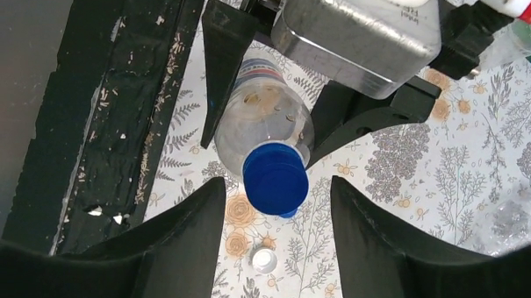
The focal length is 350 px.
(1) With two side-by-side cameras at this spot, which would have the bigger pixel offset between views: the white cap at (264, 258) or the blue cap at (276, 179)?
Solution: The blue cap
(2) Suppose the wrist-camera picture is spun 180 degrees. Of the white cap at (264, 258) or the bottle at (264, 136), which ends up closer to the image's top?
Solution: The white cap
